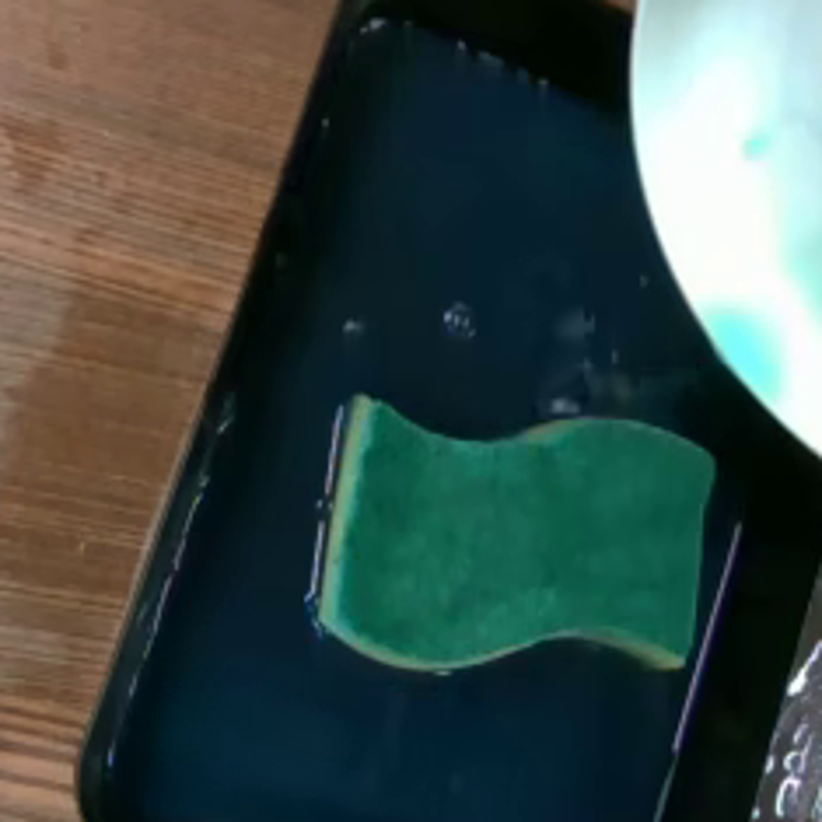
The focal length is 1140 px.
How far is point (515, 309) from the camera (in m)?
0.35
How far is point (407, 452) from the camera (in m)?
0.33
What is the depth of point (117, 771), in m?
0.32
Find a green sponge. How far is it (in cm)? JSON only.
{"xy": [508, 543], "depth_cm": 32.9}
